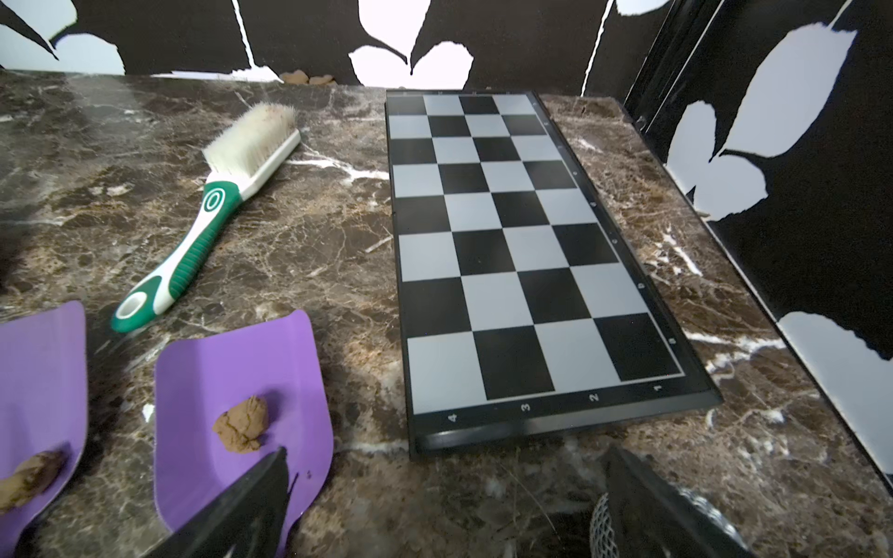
- If the purple trowel were pushed directly toward the centre of the photo, which way would it move in the image, right or left?
= right
- Would shifting the gripper slightly rightward, as seen by the camera, bring it nearer to the purple trowel?
= no
